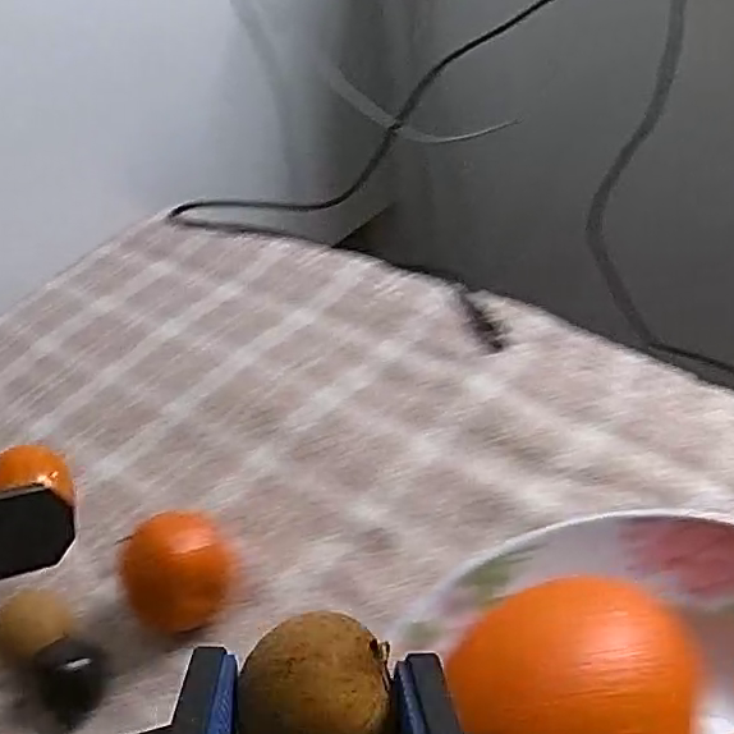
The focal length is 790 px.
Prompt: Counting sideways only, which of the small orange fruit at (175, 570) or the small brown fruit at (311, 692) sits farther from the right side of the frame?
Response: the small orange fruit

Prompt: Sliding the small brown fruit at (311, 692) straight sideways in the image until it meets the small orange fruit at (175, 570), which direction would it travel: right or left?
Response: left

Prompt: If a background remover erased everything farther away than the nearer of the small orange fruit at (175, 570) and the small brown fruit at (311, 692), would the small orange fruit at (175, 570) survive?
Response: no

